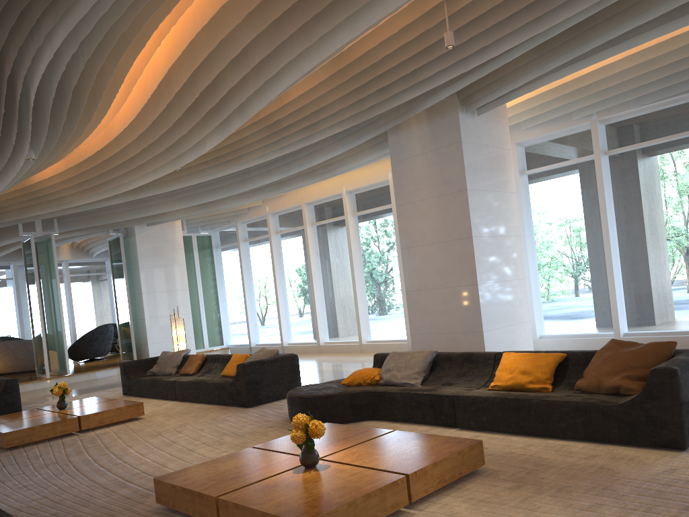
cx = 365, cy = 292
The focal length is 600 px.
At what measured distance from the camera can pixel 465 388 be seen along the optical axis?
5.68m

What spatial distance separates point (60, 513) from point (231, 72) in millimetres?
4519

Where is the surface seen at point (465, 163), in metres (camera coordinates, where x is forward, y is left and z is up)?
(7.81, -1.32, 1.70)

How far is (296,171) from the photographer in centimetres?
1033

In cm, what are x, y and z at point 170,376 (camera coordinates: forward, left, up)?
(969, 316, -136)

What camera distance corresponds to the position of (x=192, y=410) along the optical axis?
7.93 metres

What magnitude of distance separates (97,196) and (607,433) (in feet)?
31.6

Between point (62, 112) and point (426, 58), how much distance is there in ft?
13.8

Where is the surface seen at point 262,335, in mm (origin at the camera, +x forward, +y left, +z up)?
(15720, 2716, -1122)

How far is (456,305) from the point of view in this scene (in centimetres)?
805

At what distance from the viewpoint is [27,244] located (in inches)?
529

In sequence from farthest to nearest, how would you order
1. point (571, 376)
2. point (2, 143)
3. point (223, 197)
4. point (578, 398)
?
point (223, 197), point (2, 143), point (571, 376), point (578, 398)

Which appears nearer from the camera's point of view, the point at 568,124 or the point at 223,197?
the point at 568,124

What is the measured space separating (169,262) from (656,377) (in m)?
13.0

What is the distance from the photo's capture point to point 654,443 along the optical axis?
163 inches

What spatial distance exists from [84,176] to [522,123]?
24.4ft

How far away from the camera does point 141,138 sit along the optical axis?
28.5ft

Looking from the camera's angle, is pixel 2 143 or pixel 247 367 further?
pixel 2 143

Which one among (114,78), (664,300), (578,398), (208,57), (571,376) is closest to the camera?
(578,398)

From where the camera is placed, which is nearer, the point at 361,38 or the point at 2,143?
the point at 361,38

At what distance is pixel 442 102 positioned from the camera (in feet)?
26.1

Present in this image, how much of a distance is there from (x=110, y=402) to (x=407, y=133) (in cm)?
549

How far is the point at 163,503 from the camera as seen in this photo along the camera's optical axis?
3.99 meters
